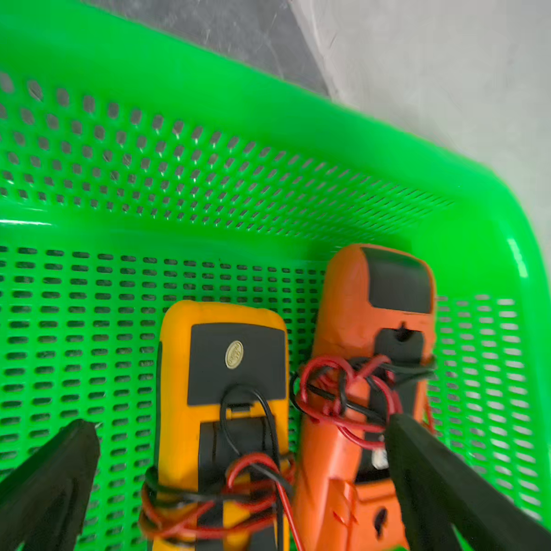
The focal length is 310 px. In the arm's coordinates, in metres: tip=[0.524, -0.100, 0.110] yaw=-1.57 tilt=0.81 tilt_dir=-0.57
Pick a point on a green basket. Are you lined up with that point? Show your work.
Green basket: pixel (59, 175)
Going straight down, the gripper lands at: (190, 405)
Offset right in the image ≈ -0.057 m
Offset up in the image ≈ 0.089 m
Image right, in the arm's axes = (cos(yaw), sin(yaw)) = (cos(-1.57), sin(-1.57)) = (0.001, -1.000)
Image up, in the arm's axes = (-sin(yaw), cos(yaw)) = (1.000, 0.001)
Move = offset right * image right + offset up * image up = -0.057 * (0.001, -1.000) + 0.089 * (1.000, 0.001) = (0.089, 0.057) m
Target = tip + move = (0.524, -0.100) + (0.089, 0.057) = (0.613, -0.043) m
Length of the move = sqrt(0.089^2 + 0.057^2) = 0.106 m
Lined up (within 0.02 m)? 0.106 >= 0.02, so no
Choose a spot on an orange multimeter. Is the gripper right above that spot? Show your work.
Orange multimeter: pixel (368, 370)
Going straight down, the gripper lands at: (190, 405)
Offset right in the image ≈ 0.088 m
Offset up in the image ≈ 0.011 m
Image right, in the arm's axes = (cos(yaw), sin(yaw)) = (cos(-1.57), sin(-1.57)) = (0.001, -1.000)
Image up, in the arm's axes = (-sin(yaw), cos(yaw)) = (1.000, 0.001)
Move = offset right * image right + offset up * image up = 0.088 * (0.001, -1.000) + 0.011 * (1.000, 0.001) = (0.011, -0.088) m
Target = tip + move = (0.524, -0.100) + (0.011, -0.088) = (0.535, -0.188) m
Length of the move = sqrt(0.011^2 + (-0.088)^2) = 0.089 m
Lined up (within 0.02 m)? 0.089 >= 0.02, so no
